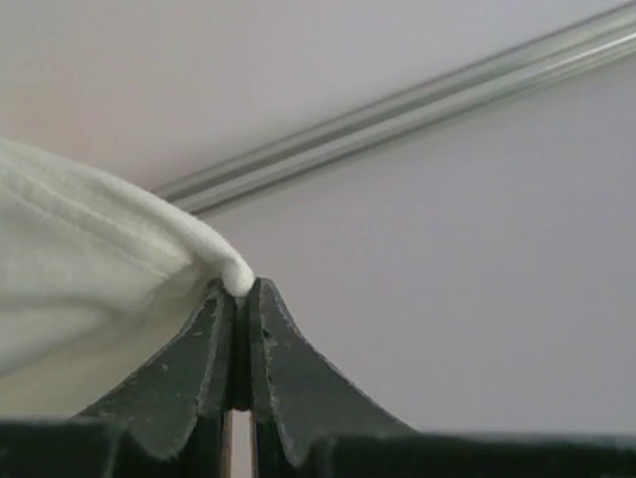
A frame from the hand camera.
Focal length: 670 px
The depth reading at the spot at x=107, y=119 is 49.4 centimetres.
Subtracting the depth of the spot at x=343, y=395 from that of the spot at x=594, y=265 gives 43.8 centimetres.
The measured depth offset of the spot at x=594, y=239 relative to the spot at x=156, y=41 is 8.4 centimetres.
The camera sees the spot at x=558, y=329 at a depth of 50.9 centimetres.
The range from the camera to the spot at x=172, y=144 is 54.5 centimetres.
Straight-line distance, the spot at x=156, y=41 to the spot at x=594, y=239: 36.0 centimetres.
